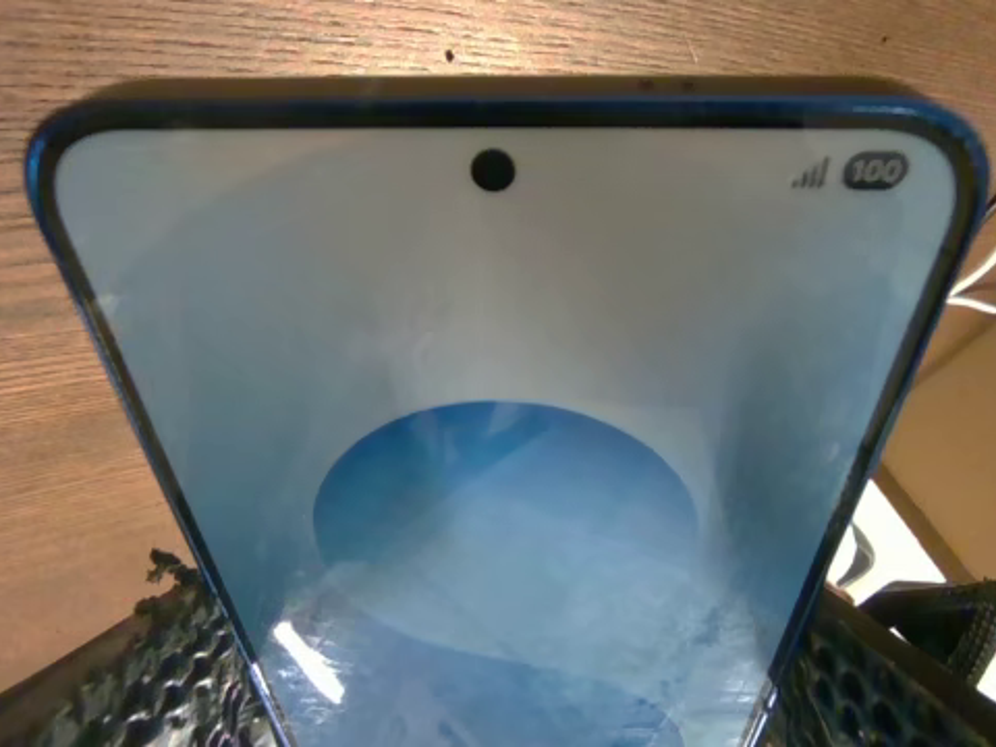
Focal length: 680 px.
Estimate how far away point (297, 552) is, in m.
0.08
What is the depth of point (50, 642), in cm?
25.4
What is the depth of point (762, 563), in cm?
7.7
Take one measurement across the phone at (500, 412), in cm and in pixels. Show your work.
Physical span ≈ 7.6 cm
Edge pixels: (127, 412), (893, 412)
Span in pixels = 893 - 127 = 766 px
